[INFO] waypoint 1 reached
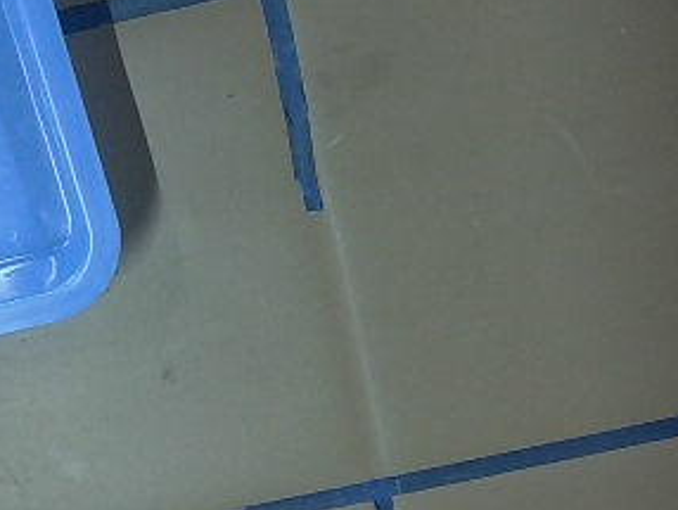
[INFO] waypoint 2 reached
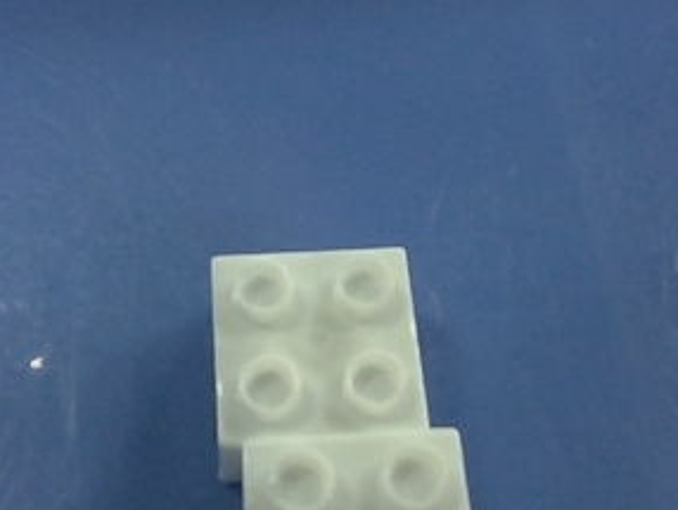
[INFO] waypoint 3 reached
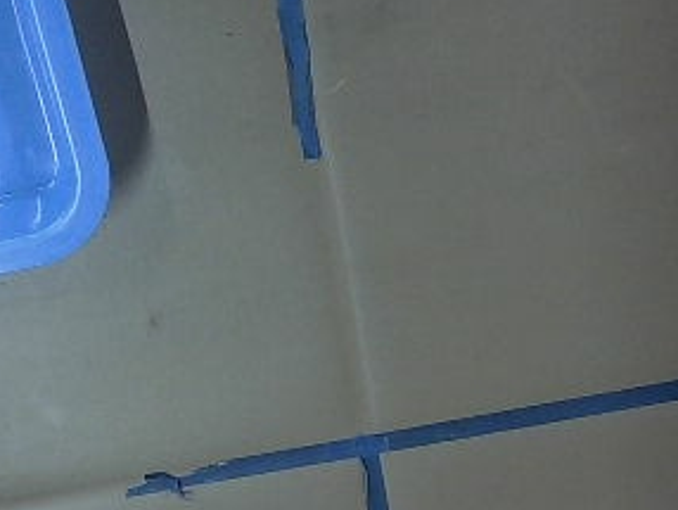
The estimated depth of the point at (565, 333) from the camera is 49.2cm.
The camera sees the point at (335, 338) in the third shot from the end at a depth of 49.3cm.
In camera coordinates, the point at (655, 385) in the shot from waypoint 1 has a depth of 50.9cm.
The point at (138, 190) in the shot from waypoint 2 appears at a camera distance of 20.5cm.
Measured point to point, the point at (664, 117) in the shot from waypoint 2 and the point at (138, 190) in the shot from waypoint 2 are 10.5cm apart.
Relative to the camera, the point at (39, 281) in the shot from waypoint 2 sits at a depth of 19.5cm.
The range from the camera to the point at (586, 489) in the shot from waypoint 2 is 18.6cm.
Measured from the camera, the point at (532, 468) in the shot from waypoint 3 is 51.5cm away.
